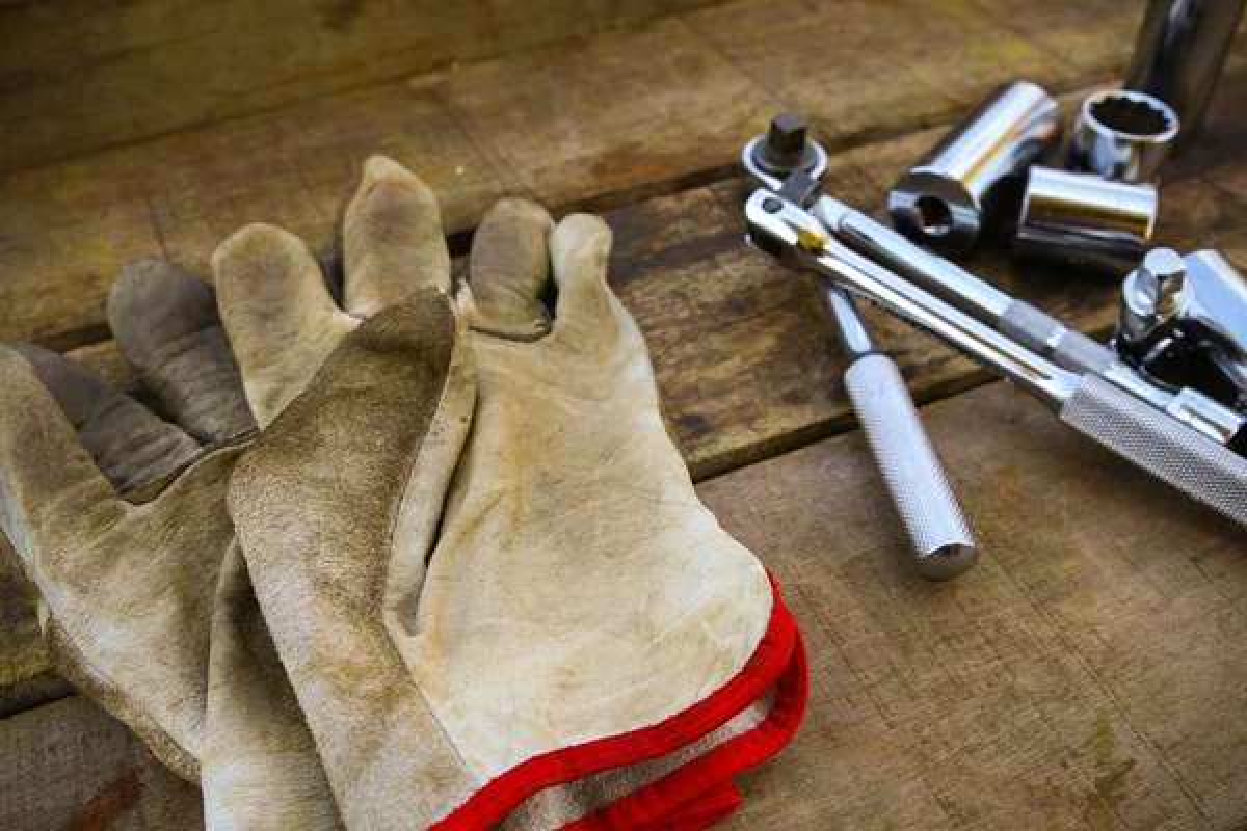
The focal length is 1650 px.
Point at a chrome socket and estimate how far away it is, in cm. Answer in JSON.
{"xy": [975, 169], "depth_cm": 62.7}
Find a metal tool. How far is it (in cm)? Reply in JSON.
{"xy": [876, 385], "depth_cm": 55.5}
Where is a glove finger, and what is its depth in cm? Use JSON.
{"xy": [275, 314], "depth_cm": 56.3}
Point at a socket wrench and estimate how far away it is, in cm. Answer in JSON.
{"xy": [1011, 360], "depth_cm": 55.7}
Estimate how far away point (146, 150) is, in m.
0.71
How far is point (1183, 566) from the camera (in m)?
0.54
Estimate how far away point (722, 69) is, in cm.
75.9
